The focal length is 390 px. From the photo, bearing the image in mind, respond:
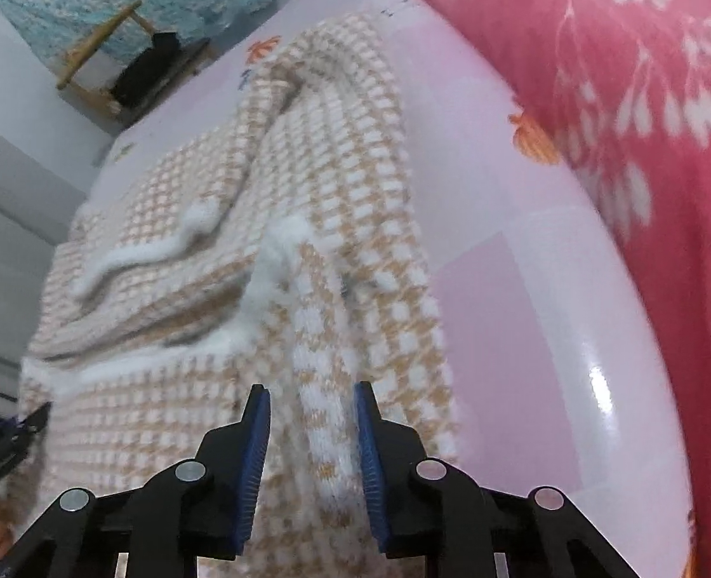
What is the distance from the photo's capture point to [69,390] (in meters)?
0.23

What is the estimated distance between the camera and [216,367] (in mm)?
169

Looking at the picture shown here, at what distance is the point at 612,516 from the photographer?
0.281ft

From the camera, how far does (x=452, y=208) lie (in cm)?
15.4

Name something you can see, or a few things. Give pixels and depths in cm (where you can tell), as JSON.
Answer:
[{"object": "red blanket", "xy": [651, 141]}, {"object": "sweater", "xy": [237, 214], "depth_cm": 21.2}, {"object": "bedsheet", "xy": [522, 291], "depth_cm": 12.8}]

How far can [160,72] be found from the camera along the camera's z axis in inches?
39.51

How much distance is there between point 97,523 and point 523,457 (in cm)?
11.7

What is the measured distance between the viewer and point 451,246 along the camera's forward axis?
147 mm

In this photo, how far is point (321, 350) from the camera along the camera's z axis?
118mm

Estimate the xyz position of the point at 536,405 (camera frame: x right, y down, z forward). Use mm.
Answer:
(59, 36, 112)

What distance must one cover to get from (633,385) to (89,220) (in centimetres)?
42.8

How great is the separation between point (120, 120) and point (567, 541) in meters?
1.43

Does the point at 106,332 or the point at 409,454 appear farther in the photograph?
the point at 106,332

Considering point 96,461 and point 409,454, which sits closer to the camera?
point 409,454

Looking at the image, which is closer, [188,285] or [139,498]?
[139,498]

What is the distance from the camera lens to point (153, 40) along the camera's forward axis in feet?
3.38

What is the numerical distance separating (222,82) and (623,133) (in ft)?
1.54

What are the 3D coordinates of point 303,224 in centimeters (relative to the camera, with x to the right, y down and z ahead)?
(-1.9, -2.4, 14.3)
